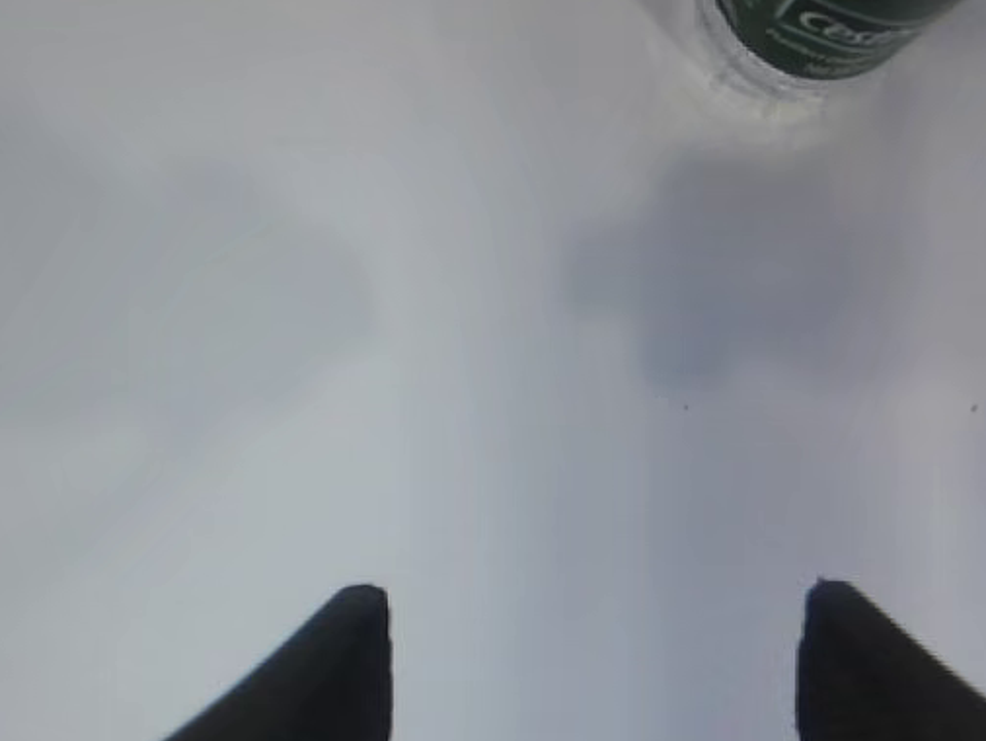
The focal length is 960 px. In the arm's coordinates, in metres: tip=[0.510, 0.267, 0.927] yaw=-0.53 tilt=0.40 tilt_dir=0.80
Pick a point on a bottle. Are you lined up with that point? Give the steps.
Bottle: at (794, 26)
Where the gripper would land: (535, 521)
Error right in the picture ≈ 0.055 m
Error up in the picture ≈ 0.118 m
Picture right, in the arm's axes = (cos(yaw), sin(yaw)) = (cos(-0.53), sin(-0.53)) = (0.863, -0.506)
Picture up, in the arm's axes = (-sin(yaw), cos(yaw)) = (0.506, 0.863)
Move = error right * picture right + error up * picture up = 0.055 * (0.863, -0.506) + 0.118 * (0.506, 0.863) = (0.107, 0.074) m
New position = tip + move = (0.510, 0.267) + (0.107, 0.074) = (0.617, 0.341) m
Distance to move = sqrt(0.107^2 + 0.074^2) = 0.130 m
Lined up (within 0.02 m)? 0.130 >= 0.02, so no
